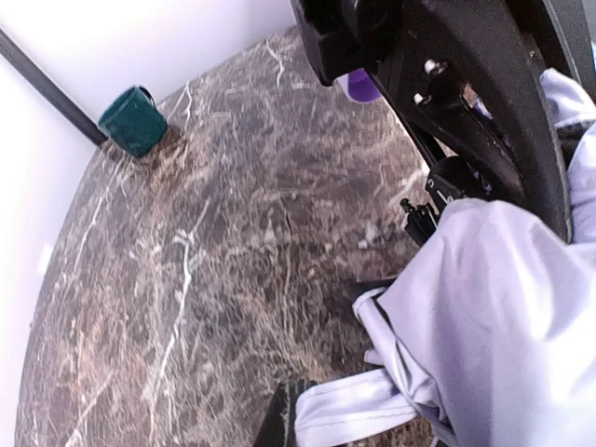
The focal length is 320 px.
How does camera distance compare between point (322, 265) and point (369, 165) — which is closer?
point (322, 265)

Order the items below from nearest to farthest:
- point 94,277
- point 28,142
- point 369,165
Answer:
point 369,165 < point 94,277 < point 28,142

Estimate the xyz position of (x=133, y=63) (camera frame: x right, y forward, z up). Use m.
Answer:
(-0.344, 0.582, 0.353)

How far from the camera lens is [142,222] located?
35.5 cm

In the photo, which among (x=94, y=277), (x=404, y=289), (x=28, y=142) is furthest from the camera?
(x=28, y=142)

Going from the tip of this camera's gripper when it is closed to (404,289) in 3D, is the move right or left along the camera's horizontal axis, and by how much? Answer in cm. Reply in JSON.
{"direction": "right", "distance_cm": 2.6}

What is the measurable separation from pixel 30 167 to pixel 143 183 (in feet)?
1.152

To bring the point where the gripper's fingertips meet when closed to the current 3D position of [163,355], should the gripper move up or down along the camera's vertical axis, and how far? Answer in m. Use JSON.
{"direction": "down", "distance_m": 0.053}

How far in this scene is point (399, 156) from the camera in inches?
9.11

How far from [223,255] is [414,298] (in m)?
0.209

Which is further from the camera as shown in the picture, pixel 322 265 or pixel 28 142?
pixel 28 142

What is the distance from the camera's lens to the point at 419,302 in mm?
69

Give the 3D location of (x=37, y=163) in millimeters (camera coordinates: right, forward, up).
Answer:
(-533, 519, 129)

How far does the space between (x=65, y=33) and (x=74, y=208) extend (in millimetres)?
392

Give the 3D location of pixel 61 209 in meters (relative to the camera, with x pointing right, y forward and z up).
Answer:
(-0.482, 0.556, 0.031)

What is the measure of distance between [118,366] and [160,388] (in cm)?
6.8

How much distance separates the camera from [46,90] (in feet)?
1.812

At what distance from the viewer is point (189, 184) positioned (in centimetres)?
34.6

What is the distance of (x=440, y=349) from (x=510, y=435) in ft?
0.083

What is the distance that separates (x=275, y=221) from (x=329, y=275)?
0.071 meters

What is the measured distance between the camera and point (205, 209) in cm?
30.6

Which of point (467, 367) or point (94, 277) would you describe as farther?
point (94, 277)

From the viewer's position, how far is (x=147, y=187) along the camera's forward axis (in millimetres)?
395

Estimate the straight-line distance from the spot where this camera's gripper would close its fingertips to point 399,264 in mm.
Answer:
119

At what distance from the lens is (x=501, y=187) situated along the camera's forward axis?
0.078 metres

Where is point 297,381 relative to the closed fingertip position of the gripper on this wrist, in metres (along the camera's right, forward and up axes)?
(0.002, 0.085, -0.040)

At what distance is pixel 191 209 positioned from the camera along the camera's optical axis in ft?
1.045
